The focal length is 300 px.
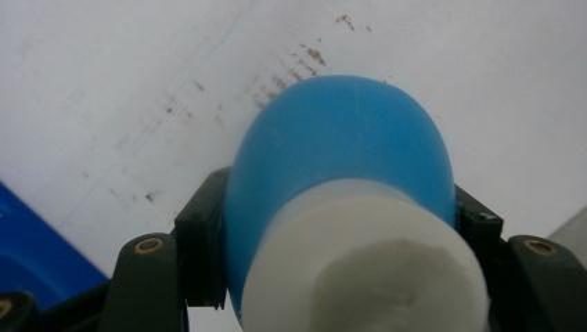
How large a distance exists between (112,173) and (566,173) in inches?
14.59

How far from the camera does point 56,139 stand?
0.820 feet

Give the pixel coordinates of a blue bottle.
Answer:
[338,180]

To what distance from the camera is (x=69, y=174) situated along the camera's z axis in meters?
0.254

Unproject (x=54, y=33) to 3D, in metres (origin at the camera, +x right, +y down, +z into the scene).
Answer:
(-0.190, -0.105, 0.237)

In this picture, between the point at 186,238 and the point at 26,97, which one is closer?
the point at 186,238

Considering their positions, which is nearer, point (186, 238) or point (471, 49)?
point (186, 238)

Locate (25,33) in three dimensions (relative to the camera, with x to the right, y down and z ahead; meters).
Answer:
(-0.213, -0.106, 0.238)

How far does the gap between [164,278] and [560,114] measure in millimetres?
294

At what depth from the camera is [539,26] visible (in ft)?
0.725

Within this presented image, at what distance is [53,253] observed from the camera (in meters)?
0.248

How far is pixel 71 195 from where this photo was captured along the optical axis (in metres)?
0.257

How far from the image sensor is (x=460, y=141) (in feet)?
0.777

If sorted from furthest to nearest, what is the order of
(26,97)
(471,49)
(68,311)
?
(26,97) > (471,49) > (68,311)

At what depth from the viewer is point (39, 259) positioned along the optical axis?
235 millimetres

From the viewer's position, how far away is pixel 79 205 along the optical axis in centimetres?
25.8

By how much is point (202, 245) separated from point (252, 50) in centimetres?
19.0

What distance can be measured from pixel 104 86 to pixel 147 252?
0.737 feet
